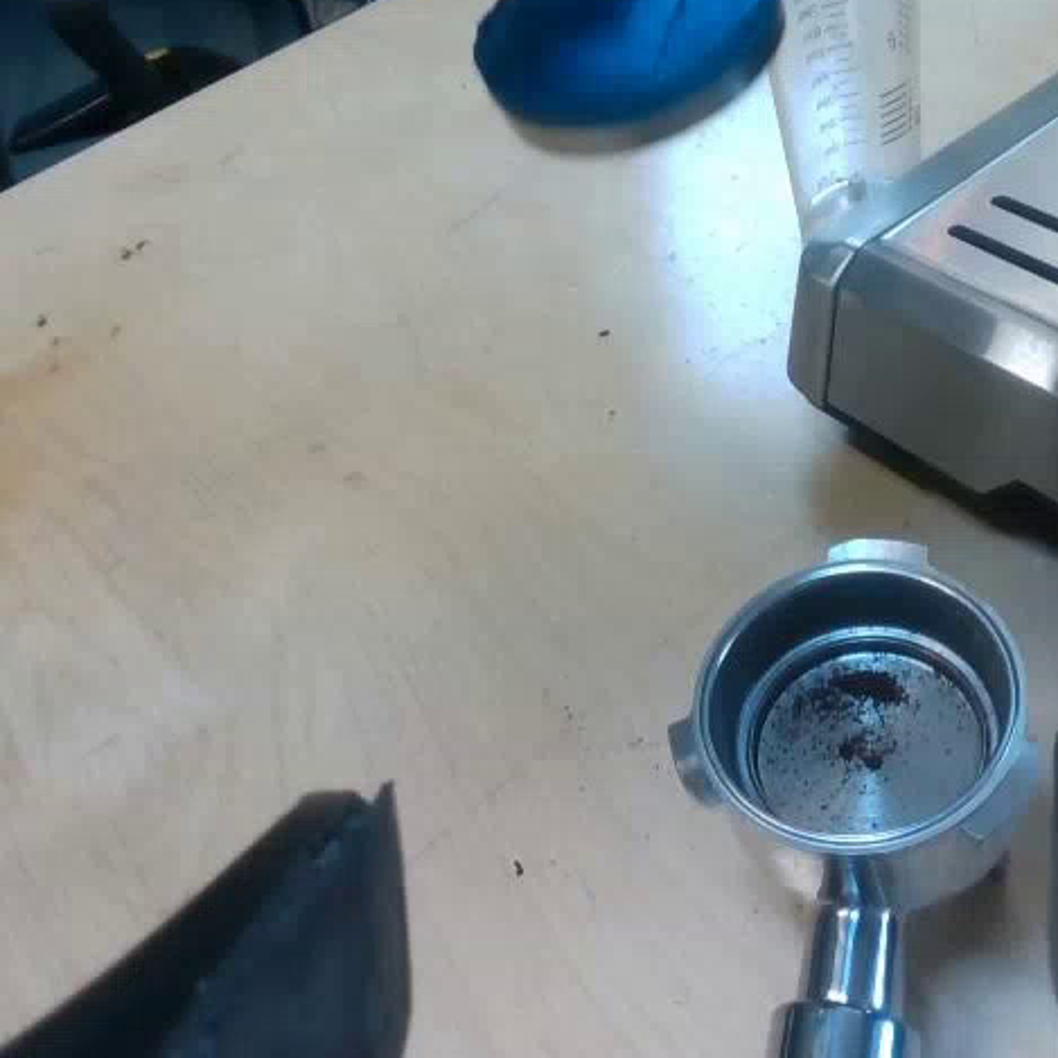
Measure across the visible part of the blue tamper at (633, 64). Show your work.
Physical span ≈ 4.6 cm
Endpoints: (477, 64), (765, 64)
Span in pixels = 765 - 477 = 288 px
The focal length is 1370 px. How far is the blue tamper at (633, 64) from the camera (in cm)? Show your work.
Distance from the camera = focal length · physical span / span in pixels = 1370 · 4.6 / 288 = 21.9 cm
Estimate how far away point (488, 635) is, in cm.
35.9
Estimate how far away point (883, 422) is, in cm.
35.4
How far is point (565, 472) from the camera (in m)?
0.397
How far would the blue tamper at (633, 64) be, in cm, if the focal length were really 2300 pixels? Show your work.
Distance from the camera = focal length · physical span / span in pixels = 2300 · 4.6 / 288 = 36.7 cm
